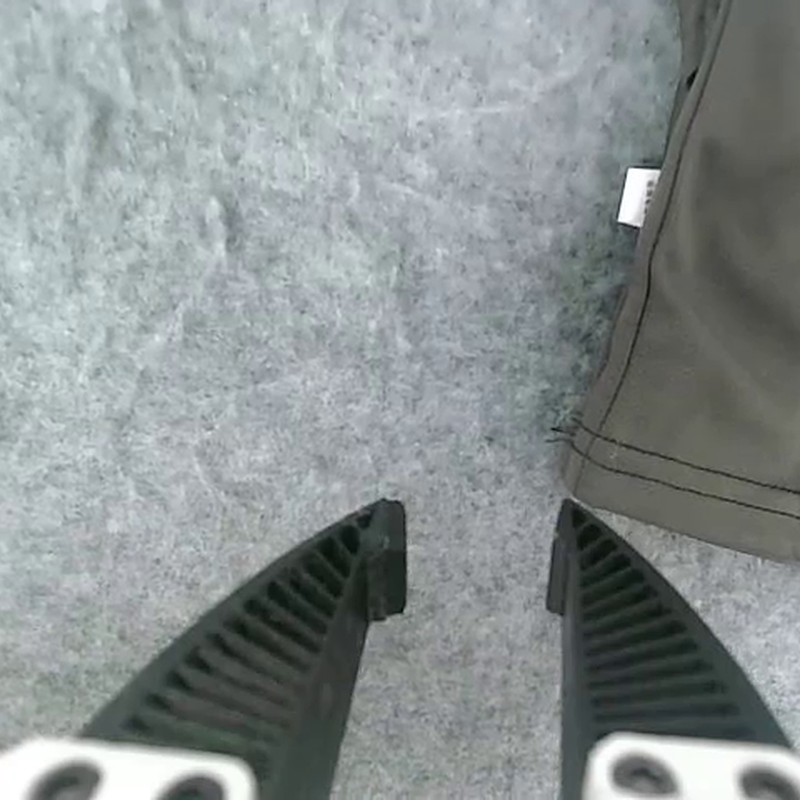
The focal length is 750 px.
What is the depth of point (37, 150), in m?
0.19
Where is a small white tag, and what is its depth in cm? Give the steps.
Position in the image: (640, 182)
Opposite edges: (632, 226), (644, 169)
Size in the image = √((644 - 632)² + (226 - 169)²) = 58 px
True size ≈ 1.4 cm
Depth = focal length · true size / size in the image = 750 · 1.4 / 58 = 18.1 cm
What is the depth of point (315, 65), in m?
0.19
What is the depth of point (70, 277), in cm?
19.3
